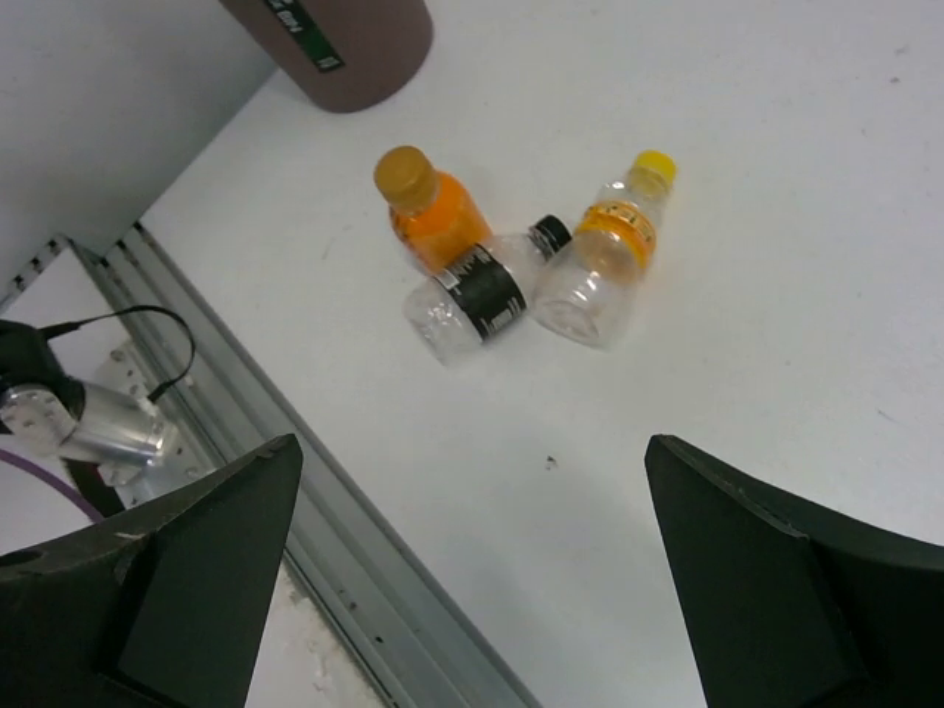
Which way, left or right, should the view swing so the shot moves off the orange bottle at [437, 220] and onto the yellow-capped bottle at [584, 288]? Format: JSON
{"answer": "right"}
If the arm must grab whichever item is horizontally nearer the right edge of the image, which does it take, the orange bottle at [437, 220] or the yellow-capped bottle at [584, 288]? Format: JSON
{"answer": "the yellow-capped bottle"}
